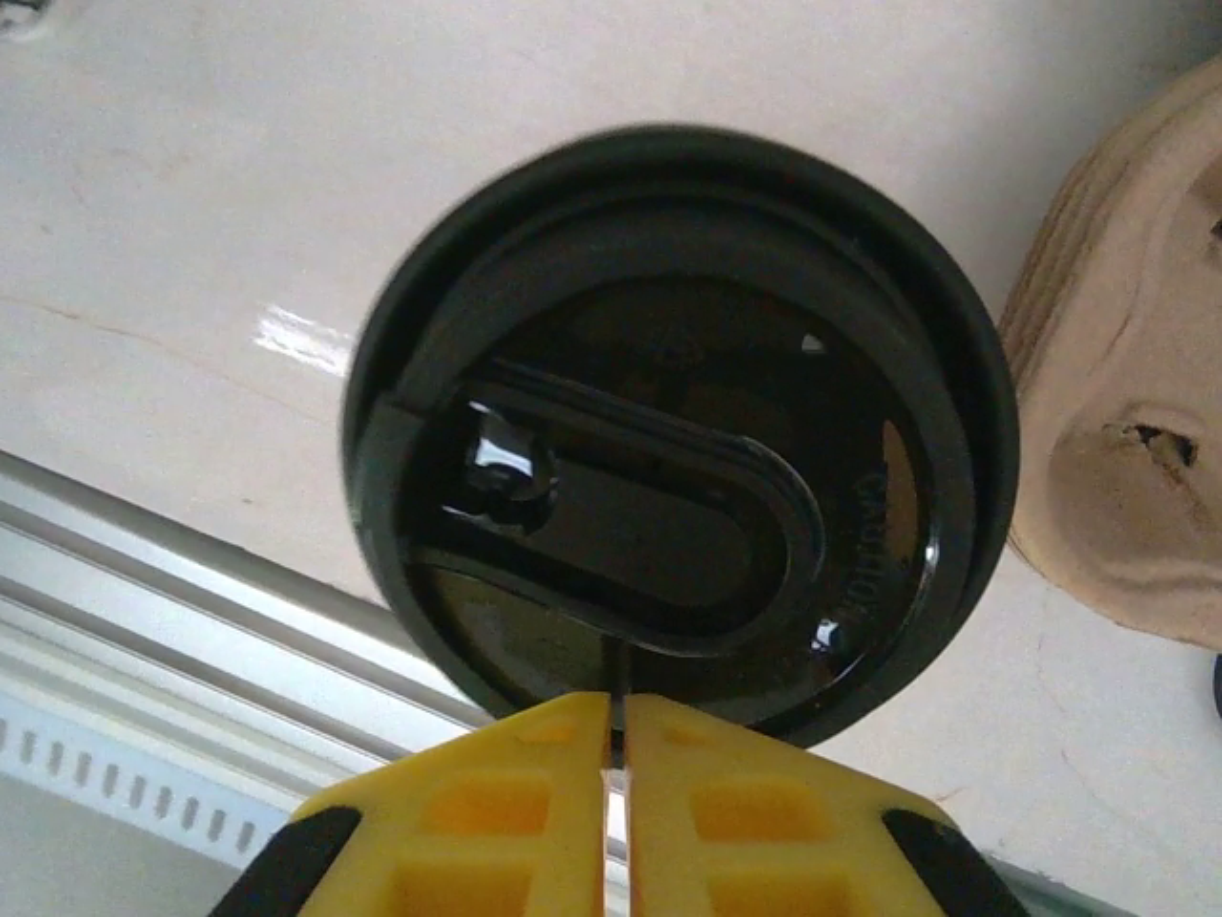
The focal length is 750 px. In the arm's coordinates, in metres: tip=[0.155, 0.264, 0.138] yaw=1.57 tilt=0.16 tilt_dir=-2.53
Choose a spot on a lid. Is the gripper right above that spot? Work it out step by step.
Lid: pixel (659, 457)
Spot straight below the gripper: (658, 432)
Offset right in the image ≈ 0.005 m
Offset up in the image ≈ 0.037 m (measured parallel to the ground, though from here the point appears below the landing spot)
Image right, in the arm's axes = (cos(yaw), sin(yaw)) = (cos(1.57), sin(1.57)) = (0.001, 1.000)
Image up, in the arm's axes = (-sin(yaw), cos(yaw)) = (-1.000, 0.001)
Move = offset right × image right + offset up × image up = 0.005 × (0.001, 1.000) + 0.037 × (-1.000, 0.001) = (-0.037, 0.005) m
Target = tip + move = (0.155, 0.264) + (-0.037, 0.005) = (0.118, 0.269) m
Length of the move = √((-0.037)² + 0.005²) = 0.037 m
Lined up (within 0.02 m)? 0.037 ≥ 0.02, so no
